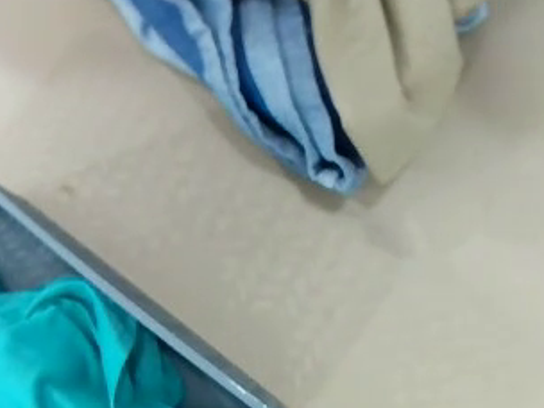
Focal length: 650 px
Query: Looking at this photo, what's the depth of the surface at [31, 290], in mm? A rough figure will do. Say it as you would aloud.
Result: Four hundred thirty-eight millimetres.
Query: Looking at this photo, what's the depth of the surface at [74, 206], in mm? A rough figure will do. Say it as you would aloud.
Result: Four hundred eighty-two millimetres.
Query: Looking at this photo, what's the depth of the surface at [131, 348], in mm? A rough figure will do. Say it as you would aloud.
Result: Four hundred ten millimetres.
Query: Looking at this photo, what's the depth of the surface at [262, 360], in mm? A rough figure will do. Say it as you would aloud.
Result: Four hundred fifty-one millimetres.
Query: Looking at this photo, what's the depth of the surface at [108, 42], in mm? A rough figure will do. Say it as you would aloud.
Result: Five hundred three millimetres.
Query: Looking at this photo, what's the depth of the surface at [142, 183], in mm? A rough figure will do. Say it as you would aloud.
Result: Four hundred eighty millimetres.
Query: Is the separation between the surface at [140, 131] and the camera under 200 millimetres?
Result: No.
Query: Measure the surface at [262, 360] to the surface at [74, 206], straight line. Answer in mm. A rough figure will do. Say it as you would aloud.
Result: One hundred eighty-four millimetres.
